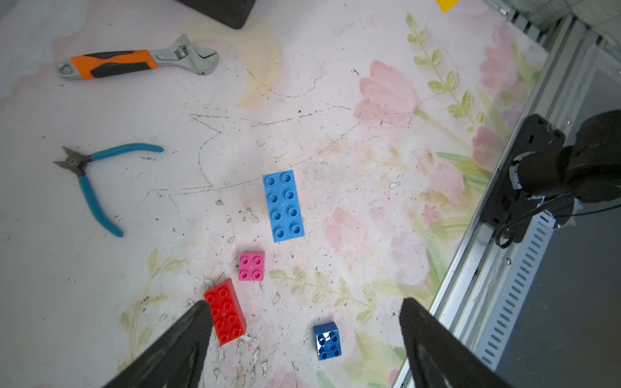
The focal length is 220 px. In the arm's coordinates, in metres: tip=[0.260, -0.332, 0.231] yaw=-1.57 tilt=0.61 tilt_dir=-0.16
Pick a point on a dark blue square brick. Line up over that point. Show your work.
Dark blue square brick: at (327, 341)
Going straight down, the gripper lands at: (290, 248)
Offset right in the picture ~ 0.049 m
Offset up in the picture ~ -0.110 m
Picture right, in the arm's axes = (cos(yaw), sin(yaw)) = (cos(-1.57), sin(-1.57)) = (0.001, -1.000)
Picture up, in the arm's axes = (-sin(yaw), cos(yaw)) = (1.000, 0.001)
Move = offset right * picture right + offset up * picture up = 0.049 * (0.001, -1.000) + (-0.110) * (1.000, 0.001) = (-0.110, -0.049) m
Goal = tip + move = (0.260, -0.332) + (-0.110, -0.049) = (0.150, -0.381) m
Length of the move = sqrt((-0.110)**2 + (-0.049)**2) = 0.120 m
Lined up to begin with (within 0.02 m)? 0.120 >= 0.02, so no
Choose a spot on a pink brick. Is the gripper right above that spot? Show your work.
Pink brick: at (251, 265)
Going straight down, the gripper lands at: (290, 248)
Offset right in the picture ~ -0.050 m
Offset up in the picture ~ -0.017 m
Picture right, in the arm's axes = (cos(yaw), sin(yaw)) = (cos(-1.57), sin(-1.57)) = (0.001, -1.000)
Picture up, in the arm's axes = (-sin(yaw), cos(yaw)) = (1.000, 0.001)
Move = offset right * picture right + offset up * picture up = -0.050 * (0.001, -1.000) + (-0.017) * (1.000, 0.001) = (-0.017, 0.050) m
Goal = tip + move = (0.260, -0.332) + (-0.017, 0.050) = (0.243, -0.282) m
Length of the move = sqrt((-0.017)**2 + 0.050**2) = 0.053 m
Lined up (within 0.02 m)? 0.053 >= 0.02, so no
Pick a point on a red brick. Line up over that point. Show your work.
Red brick: at (225, 310)
Going straight down, the gripper lands at: (290, 248)
Offset right in the picture ~ -0.082 m
Offset up in the picture ~ -0.068 m
Picture right, in the arm's axes = (cos(yaw), sin(yaw)) = (cos(-1.57), sin(-1.57)) = (0.001, -1.000)
Picture up, in the arm's axes = (-sin(yaw), cos(yaw)) = (1.000, 0.001)
Move = offset right * picture right + offset up * picture up = -0.082 * (0.001, -1.000) + (-0.068) * (1.000, 0.001) = (-0.068, 0.082) m
Goal = tip + move = (0.260, -0.332) + (-0.068, 0.082) = (0.192, -0.250) m
Length of the move = sqrt((-0.068)**2 + 0.082**2) = 0.107 m
Lined up to begin with (within 0.02 m)? 0.107 >= 0.02, so no
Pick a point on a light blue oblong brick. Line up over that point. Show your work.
Light blue oblong brick: at (283, 204)
Going straight down, the gripper lands at: (290, 248)
Offset right in the picture ~ -0.010 m
Offset up in the picture ~ 0.052 m
Picture right, in the arm's axes = (cos(yaw), sin(yaw)) = (cos(-1.57), sin(-1.57)) = (0.001, -1.000)
Picture up, in the arm's axes = (-sin(yaw), cos(yaw)) = (1.000, 0.001)
Move = offset right * picture right + offset up * picture up = -0.010 * (0.001, -1.000) + 0.052 * (1.000, 0.001) = (0.052, 0.010) m
Goal = tip + move = (0.260, -0.332) + (0.052, 0.010) = (0.312, -0.322) m
Length of the move = sqrt(0.052**2 + 0.010**2) = 0.053 m
Lined up to begin with (within 0.02 m)? 0.053 >= 0.02, so no
